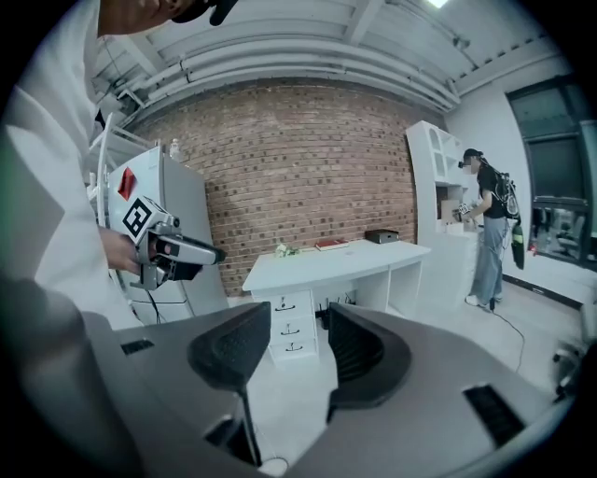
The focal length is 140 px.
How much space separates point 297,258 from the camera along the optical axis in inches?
40.27

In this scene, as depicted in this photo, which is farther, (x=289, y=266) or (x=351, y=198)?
(x=351, y=198)

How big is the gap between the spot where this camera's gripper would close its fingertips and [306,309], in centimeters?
75.2

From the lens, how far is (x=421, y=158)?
1084 mm

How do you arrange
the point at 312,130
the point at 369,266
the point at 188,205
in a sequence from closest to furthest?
the point at 369,266 → the point at 188,205 → the point at 312,130

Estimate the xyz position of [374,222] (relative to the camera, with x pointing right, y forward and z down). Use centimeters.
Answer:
(75.7, 132.4, -14.5)

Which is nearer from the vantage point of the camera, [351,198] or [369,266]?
[369,266]

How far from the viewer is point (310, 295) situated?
74.9 centimetres

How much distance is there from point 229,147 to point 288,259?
1103 mm

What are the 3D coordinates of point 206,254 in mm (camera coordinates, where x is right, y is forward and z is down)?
(-149, 202, 28)

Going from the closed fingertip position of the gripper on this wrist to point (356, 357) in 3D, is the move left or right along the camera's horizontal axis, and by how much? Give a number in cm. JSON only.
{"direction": "right", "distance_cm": 4.3}

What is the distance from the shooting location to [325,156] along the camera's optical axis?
1.169 m

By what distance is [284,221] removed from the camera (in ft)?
3.992

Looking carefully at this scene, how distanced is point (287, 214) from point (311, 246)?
355mm

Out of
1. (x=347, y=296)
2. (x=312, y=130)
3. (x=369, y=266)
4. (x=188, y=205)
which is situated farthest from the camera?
(x=347, y=296)

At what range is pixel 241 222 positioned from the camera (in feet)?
3.843

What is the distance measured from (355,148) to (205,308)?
1.852 metres

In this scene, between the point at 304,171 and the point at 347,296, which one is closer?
the point at 304,171

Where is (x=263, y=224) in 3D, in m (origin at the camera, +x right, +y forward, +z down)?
(-0.313, 1.199, -0.109)

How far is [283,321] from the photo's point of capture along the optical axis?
0.752 m

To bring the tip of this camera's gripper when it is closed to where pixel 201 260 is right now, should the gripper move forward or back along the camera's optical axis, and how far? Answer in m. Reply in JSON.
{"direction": "forward", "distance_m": 0.092}

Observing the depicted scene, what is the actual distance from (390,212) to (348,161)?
683mm

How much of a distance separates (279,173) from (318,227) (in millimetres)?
589

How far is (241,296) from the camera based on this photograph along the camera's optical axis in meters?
1.268

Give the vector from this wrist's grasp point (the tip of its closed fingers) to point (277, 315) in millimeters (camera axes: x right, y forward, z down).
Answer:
(-119, 632, 392)

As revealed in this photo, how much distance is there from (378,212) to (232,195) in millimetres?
1394

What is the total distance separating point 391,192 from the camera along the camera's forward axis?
1300 mm
